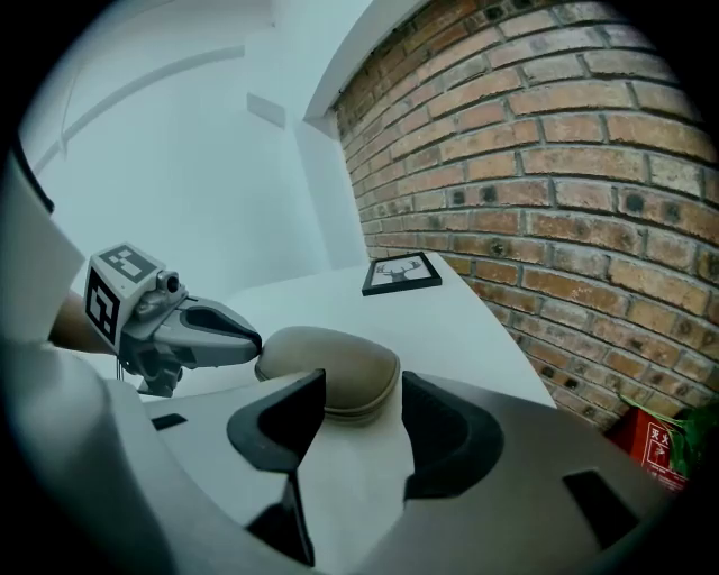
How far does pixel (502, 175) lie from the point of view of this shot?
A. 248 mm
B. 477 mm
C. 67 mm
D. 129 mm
A.
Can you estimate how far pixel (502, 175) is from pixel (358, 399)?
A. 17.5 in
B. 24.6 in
A.
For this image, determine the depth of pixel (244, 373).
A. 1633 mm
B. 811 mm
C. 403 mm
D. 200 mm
D.
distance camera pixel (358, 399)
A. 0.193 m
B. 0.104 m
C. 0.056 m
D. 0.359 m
B.
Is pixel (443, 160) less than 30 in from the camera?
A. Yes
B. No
A.
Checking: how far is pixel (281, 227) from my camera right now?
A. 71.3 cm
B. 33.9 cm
A.
